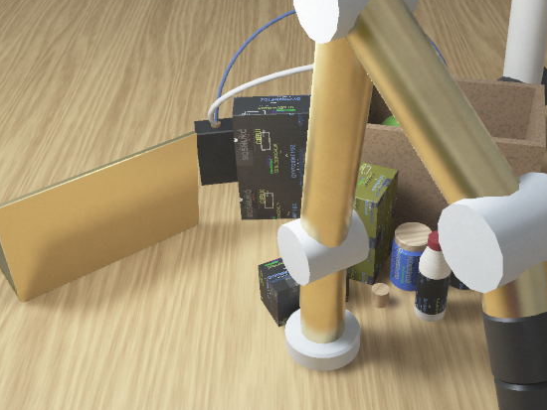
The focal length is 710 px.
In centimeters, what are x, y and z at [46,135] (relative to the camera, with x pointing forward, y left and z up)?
(155.7, 49.3, 15.1)

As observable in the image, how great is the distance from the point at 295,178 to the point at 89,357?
45.2 centimetres

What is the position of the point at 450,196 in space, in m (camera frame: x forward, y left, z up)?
(0.625, -0.156, 0.008)

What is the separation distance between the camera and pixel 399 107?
0.64m

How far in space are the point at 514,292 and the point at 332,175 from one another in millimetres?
262

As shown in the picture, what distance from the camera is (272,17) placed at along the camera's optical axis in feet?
6.68

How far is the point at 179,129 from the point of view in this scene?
1.55 m

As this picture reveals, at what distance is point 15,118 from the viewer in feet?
5.33

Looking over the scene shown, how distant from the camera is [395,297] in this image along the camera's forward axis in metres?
1.11

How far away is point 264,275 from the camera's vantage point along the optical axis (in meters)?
1.06

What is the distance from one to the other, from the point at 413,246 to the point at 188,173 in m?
0.39

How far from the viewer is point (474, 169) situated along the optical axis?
60.6 cm

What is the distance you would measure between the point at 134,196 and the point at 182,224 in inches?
5.49

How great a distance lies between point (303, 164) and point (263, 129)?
3.79 inches

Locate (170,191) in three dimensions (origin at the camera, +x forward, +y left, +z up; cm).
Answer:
(117.7, 17.0, 2.3)

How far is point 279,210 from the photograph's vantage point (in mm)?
1270

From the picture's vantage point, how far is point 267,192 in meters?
1.25
